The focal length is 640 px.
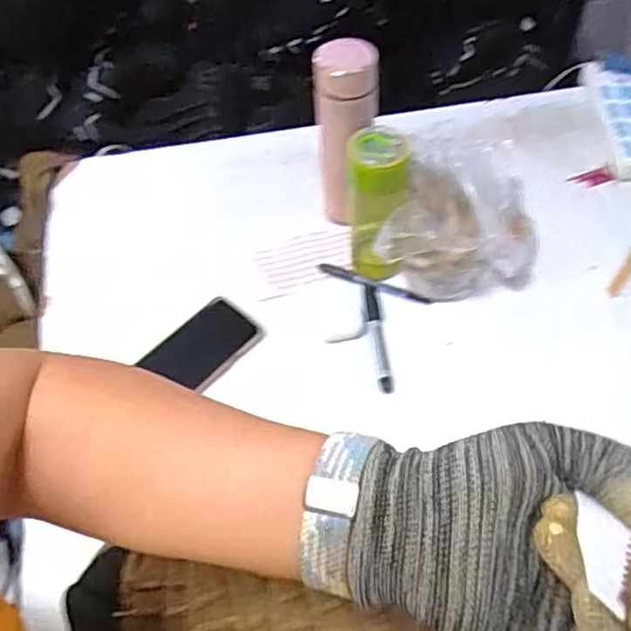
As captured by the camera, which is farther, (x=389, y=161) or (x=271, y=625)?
(x=389, y=161)

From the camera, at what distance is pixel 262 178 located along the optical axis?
2.945 feet

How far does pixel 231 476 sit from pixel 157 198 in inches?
26.21

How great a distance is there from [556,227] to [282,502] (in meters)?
0.672

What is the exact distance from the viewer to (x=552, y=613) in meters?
0.242

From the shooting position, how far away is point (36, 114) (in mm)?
1665

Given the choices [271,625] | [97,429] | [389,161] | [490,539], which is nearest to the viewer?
[490,539]

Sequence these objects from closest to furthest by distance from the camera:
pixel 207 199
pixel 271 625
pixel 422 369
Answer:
pixel 271 625
pixel 422 369
pixel 207 199

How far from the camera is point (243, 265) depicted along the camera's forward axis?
81.1 centimetres

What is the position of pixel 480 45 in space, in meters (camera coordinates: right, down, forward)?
(0.456, -0.749, 1.715)

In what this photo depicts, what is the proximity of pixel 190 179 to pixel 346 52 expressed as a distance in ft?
1.069

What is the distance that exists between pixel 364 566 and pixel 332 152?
1.949 ft

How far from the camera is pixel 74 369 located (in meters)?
0.344

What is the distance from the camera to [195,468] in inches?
11.65

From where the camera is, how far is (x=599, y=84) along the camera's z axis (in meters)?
0.981

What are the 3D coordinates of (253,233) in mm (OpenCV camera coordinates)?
(-81, -109, 851)

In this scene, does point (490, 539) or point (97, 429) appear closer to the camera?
point (490, 539)

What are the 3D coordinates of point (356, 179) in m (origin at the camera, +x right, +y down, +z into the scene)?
(0.045, -0.146, 0.681)

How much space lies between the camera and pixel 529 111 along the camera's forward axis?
96.7cm

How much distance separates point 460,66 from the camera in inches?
69.37

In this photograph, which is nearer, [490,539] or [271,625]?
[490,539]

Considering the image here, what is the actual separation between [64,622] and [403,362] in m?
0.405

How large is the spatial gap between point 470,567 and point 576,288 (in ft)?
1.934
